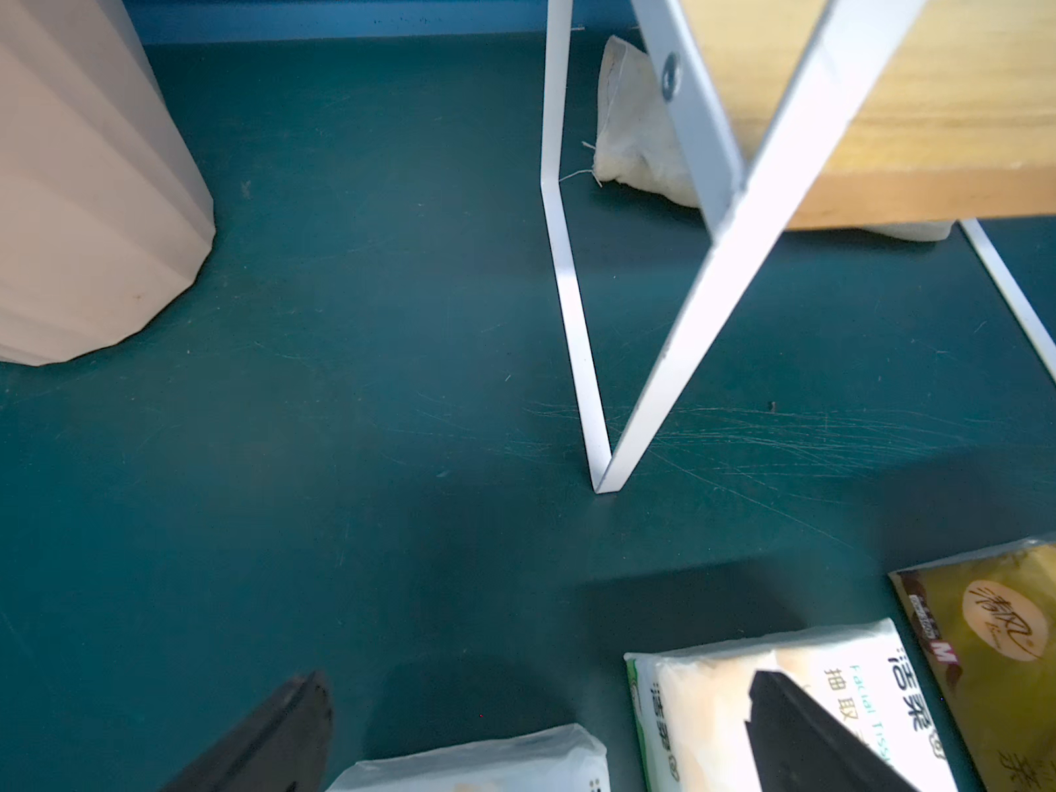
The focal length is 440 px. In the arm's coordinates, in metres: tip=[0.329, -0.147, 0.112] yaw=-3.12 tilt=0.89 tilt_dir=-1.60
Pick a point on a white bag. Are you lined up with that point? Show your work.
White bag: pixel (557, 760)
Going straight down, the gripper lands at: (527, 647)
Offset right in the image ≈ 0.009 m
Offset up in the image ≈ -0.029 m
Image right, in the arm's axes = (cos(yaw), sin(yaw)) = (cos(-3.12), sin(-3.12)) = (-1.000, -0.022)
Image up, in the arm's axes = (-sin(yaw), cos(yaw)) = (0.022, -1.000)
Move = offset right × image right + offset up × image up = 0.009 × (-1.000, -0.022) + (-0.029) × (0.022, -1.000) = (-0.010, 0.029) m
Goal = tip + move = (0.329, -0.147) + (-0.010, 0.029) = (0.319, -0.118) m
Distance to move = √((-0.010)² + 0.029²) = 0.031 m
Lined up (within 0.02 m)? 0.031 ≥ 0.02, so no
